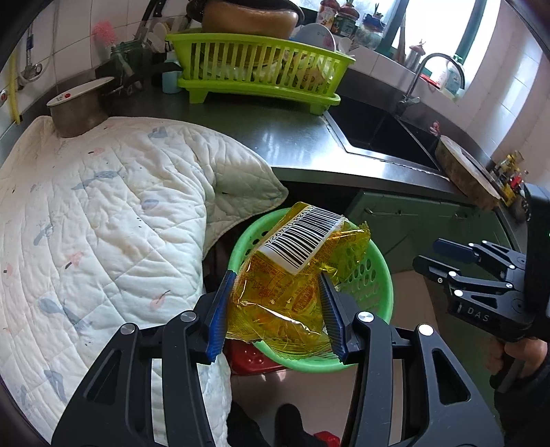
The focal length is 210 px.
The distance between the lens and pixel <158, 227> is 212mm.
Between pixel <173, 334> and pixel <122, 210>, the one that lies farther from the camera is pixel <122, 210>.
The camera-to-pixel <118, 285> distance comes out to 165mm.
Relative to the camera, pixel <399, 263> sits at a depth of 942mm.
